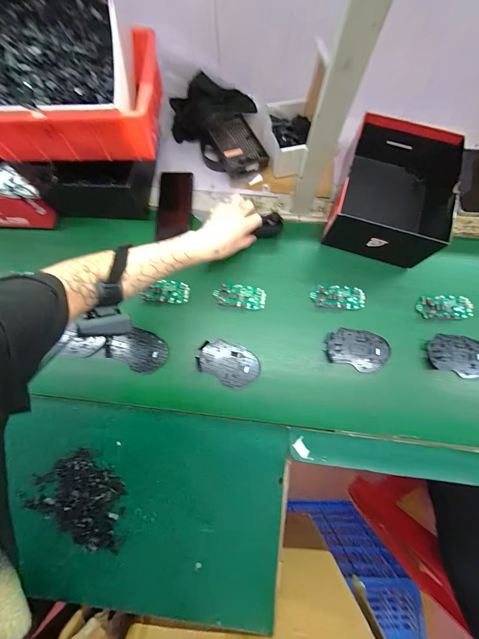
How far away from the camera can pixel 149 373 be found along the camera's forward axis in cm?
45.8

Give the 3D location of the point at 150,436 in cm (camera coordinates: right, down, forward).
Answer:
(-15.7, 20.7, 42.6)

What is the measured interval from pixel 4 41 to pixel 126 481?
70.8 centimetres

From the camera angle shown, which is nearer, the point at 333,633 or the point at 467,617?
the point at 333,633

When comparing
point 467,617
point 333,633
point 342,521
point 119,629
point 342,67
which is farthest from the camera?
point 342,521

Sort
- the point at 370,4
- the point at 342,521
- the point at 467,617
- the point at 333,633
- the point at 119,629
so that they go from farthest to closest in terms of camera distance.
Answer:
the point at 342,521, the point at 467,617, the point at 119,629, the point at 333,633, the point at 370,4

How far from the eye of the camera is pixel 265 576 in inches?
14.53

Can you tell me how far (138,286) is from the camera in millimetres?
371

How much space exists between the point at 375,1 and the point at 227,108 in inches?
14.55

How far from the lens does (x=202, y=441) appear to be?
0.425 metres

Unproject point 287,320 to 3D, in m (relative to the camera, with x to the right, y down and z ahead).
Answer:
(0.093, 0.002, 0.471)

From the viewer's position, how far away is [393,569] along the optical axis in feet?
2.344

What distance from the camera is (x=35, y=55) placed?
0.358 m

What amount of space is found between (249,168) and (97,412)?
22.10 inches

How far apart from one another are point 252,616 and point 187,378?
367 millimetres

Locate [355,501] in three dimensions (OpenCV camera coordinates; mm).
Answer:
(484, 761, 1013)

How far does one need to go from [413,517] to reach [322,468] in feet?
1.357

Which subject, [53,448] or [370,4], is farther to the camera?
[53,448]

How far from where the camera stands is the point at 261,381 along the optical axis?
45.6cm

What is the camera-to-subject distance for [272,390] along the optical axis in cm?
45.2

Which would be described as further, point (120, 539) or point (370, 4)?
point (120, 539)

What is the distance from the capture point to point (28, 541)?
0.388 m

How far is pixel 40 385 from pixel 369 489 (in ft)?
3.985
